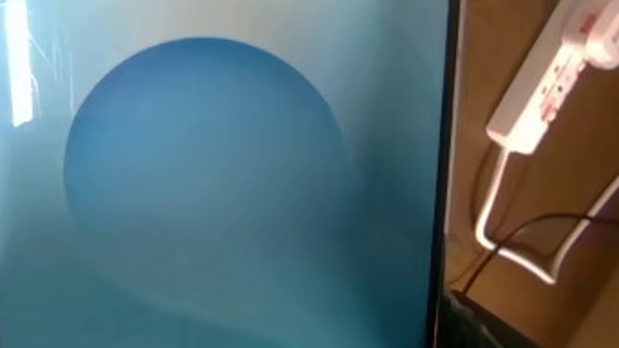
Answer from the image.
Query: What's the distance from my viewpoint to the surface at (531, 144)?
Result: I'd estimate 59.6 centimeters.
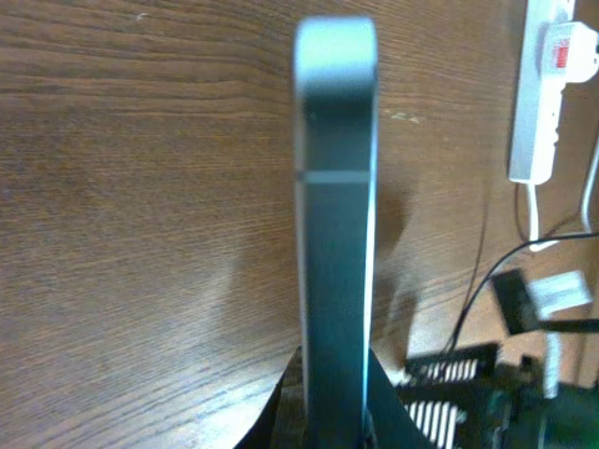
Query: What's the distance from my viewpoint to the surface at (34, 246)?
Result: I'd estimate 16.5 centimeters.
